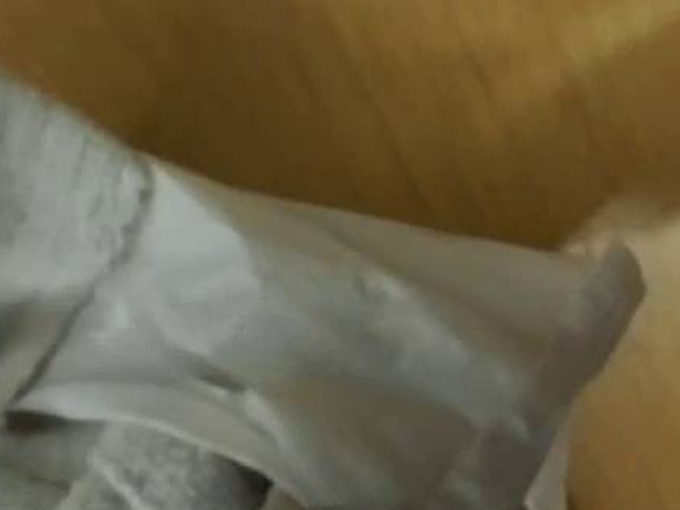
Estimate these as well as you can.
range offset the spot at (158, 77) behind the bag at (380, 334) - 1.0 inches
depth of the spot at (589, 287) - 5.9 inches
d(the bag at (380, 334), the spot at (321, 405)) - 0.5 inches
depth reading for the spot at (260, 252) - 5.6 inches
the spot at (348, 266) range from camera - 5.7 inches
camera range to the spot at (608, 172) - 6.5 inches
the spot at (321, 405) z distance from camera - 5.5 inches
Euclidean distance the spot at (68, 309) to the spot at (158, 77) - 1.6 inches
